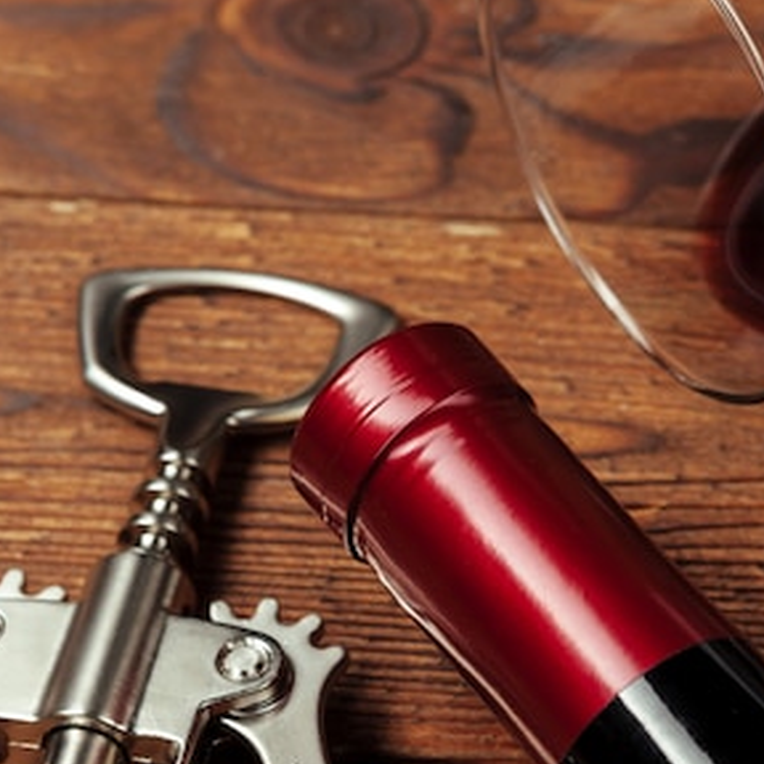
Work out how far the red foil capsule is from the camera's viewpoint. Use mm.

About 381 millimeters

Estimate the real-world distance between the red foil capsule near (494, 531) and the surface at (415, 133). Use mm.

About 171 millimeters

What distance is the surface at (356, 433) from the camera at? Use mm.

About 395 millimeters

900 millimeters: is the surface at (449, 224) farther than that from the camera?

No

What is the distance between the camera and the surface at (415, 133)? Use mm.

About 537 millimeters

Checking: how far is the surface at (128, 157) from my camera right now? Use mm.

About 534 millimeters

